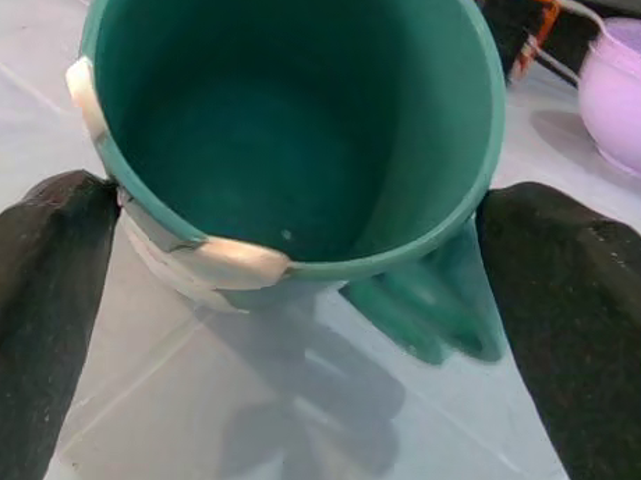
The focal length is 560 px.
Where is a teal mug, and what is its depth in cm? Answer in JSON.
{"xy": [286, 84], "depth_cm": 15.4}
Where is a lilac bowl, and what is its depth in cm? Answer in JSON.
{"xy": [633, 73], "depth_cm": 34.0}
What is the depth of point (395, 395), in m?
0.16
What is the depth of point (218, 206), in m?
0.16
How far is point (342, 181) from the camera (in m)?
0.15
